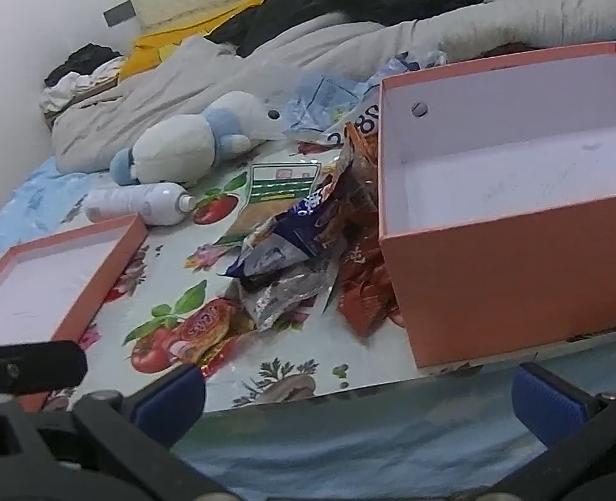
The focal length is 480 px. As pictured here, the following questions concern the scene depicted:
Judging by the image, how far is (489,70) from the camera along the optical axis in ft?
1.74

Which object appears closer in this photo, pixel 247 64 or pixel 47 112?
pixel 247 64

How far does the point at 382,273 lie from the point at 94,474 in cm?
37.0

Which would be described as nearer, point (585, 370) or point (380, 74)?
point (585, 370)

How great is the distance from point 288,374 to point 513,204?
286 mm

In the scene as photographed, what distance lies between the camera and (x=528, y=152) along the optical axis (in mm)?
540

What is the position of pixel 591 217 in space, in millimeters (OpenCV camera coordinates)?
(167, -20, 251)

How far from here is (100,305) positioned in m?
0.55

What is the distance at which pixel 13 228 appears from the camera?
0.91m

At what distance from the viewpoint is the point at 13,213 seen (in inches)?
39.77

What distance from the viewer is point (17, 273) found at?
2.344 feet

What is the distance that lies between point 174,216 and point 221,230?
83 millimetres

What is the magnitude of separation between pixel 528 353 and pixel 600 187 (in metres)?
0.24

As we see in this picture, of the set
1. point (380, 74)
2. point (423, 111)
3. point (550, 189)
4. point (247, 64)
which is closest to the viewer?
point (550, 189)

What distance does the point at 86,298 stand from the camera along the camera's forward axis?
52.8 cm

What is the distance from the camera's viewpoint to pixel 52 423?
0.08 metres

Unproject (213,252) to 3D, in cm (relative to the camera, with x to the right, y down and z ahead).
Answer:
(-11.4, 0.3, 57.5)

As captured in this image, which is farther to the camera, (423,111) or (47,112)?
(47,112)

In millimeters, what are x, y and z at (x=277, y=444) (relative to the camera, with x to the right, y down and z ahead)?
(-24, 139, 327)

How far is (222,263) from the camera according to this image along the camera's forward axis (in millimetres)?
550

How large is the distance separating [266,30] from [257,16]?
12.7 centimetres

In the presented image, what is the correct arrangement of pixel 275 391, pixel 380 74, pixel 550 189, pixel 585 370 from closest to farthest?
pixel 585 370, pixel 275 391, pixel 550 189, pixel 380 74

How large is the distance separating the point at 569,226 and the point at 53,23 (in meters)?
2.54
